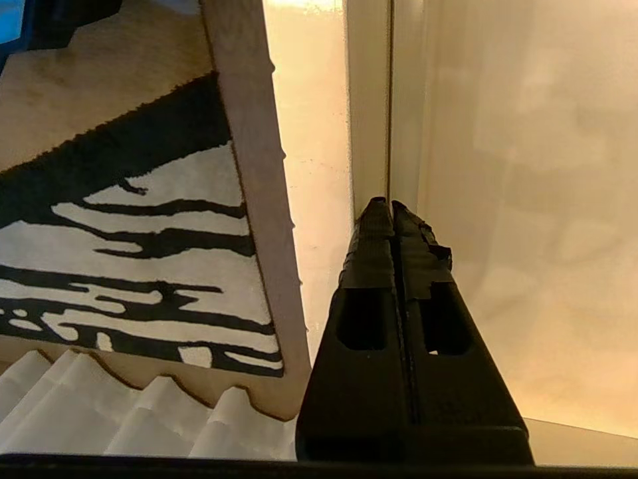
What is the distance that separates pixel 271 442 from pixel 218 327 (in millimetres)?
269

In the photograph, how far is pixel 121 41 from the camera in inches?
21.18

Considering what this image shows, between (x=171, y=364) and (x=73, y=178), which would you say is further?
(x=171, y=364)

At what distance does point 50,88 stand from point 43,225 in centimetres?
26.9

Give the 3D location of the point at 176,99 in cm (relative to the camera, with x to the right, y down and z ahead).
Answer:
(-18.4, -18.1, 56.7)

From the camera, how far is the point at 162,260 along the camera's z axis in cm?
74.6

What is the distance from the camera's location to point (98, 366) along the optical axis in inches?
38.99

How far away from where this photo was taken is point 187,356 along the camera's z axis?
901 millimetres

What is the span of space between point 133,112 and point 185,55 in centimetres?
11.8

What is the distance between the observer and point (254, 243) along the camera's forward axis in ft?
2.236

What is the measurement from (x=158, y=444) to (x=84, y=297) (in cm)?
33.2

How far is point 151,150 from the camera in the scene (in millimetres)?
621

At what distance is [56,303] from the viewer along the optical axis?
2.925 feet

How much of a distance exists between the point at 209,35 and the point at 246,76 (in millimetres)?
60

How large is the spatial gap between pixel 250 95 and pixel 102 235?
0.385m

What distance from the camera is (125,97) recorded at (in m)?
0.581

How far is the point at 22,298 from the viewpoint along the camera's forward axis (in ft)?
2.963

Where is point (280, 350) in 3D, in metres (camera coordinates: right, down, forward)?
(-0.073, 0.213, 0.828)

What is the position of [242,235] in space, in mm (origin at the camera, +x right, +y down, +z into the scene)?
(-117, -6, 676)

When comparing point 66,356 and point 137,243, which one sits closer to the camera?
point 137,243
